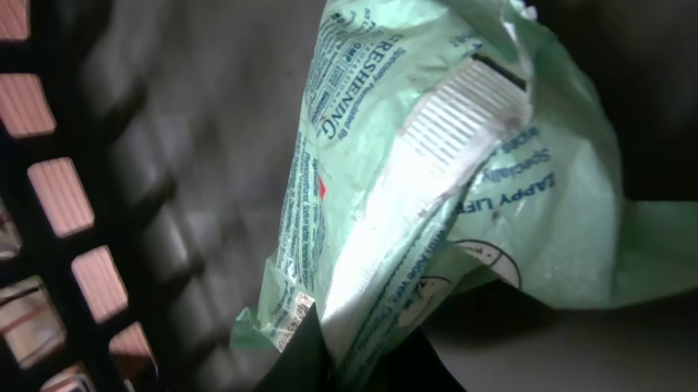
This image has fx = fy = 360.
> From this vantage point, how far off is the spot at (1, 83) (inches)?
4.3 inches
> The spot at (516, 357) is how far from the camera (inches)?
4.3 inches
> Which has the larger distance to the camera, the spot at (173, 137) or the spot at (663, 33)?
The spot at (173, 137)
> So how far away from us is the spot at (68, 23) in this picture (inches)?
4.6 inches
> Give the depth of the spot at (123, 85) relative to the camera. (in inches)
5.0 inches
